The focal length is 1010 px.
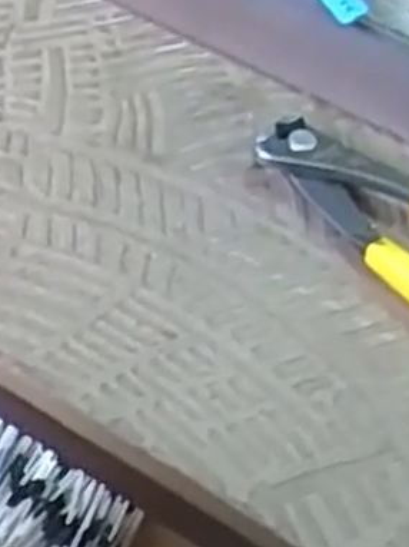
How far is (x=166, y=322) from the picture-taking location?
1.064ft

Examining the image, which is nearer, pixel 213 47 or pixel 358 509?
pixel 358 509

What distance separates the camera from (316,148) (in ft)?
1.18

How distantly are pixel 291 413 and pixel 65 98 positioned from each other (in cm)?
16.0

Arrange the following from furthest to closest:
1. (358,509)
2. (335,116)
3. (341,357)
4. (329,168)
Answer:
(335,116) → (329,168) → (341,357) → (358,509)

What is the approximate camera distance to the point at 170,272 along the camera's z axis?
1.108 feet

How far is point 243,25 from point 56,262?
14.4 centimetres

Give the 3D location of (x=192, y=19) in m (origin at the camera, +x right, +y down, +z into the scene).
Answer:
(-0.005, -0.107, 0.423)

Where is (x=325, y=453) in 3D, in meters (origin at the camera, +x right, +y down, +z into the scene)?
(0.036, 0.053, 0.296)

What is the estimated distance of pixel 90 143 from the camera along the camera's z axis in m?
0.37

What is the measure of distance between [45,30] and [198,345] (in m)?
0.17

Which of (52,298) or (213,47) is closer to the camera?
(52,298)

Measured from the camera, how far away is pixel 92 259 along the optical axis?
0.34m

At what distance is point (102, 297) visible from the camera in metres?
0.33

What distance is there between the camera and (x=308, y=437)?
30.0 cm

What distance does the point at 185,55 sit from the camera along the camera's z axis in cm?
41.3

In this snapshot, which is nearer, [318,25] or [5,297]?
[5,297]

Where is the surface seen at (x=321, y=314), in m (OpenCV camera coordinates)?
(0.038, 0.013, 0.331)

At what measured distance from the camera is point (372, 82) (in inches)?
15.61

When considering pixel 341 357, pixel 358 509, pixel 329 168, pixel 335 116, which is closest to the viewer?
pixel 358 509

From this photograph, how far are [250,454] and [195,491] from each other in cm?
2.0

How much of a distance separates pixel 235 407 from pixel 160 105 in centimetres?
13.7

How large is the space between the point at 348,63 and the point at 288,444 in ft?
0.56
